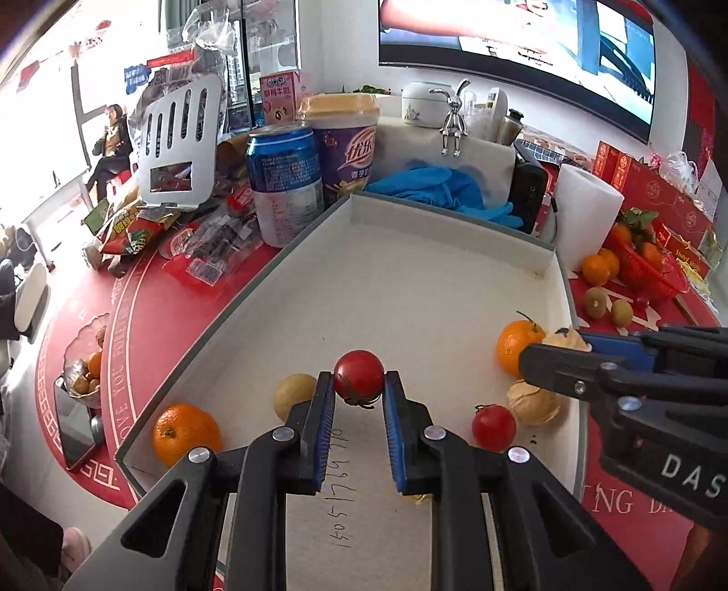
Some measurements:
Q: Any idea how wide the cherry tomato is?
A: Roughly 21 mm
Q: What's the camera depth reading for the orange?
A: Roughly 101 mm
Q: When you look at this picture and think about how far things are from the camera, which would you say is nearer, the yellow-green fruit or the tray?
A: The yellow-green fruit
